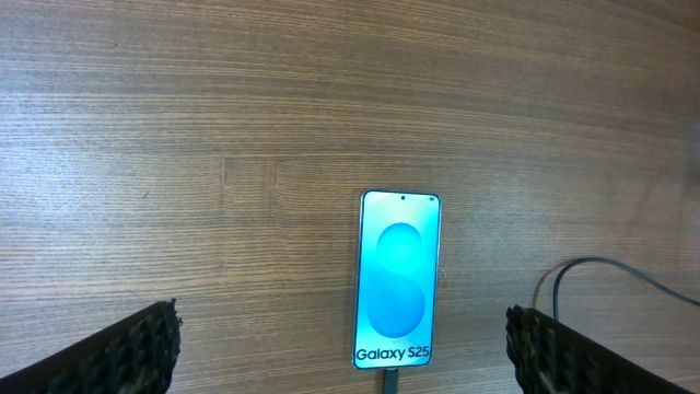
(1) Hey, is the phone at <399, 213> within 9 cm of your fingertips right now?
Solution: no
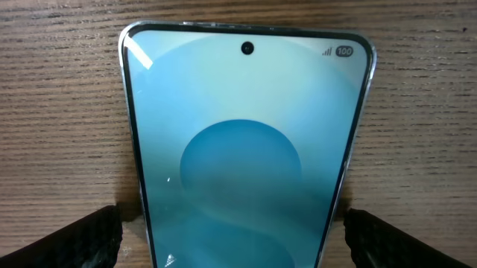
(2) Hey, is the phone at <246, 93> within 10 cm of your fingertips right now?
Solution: yes
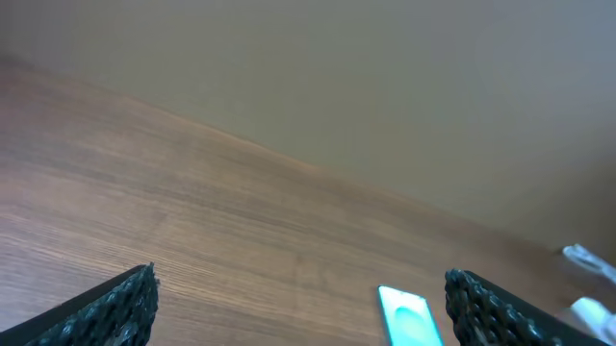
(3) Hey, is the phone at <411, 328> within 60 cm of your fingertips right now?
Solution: yes
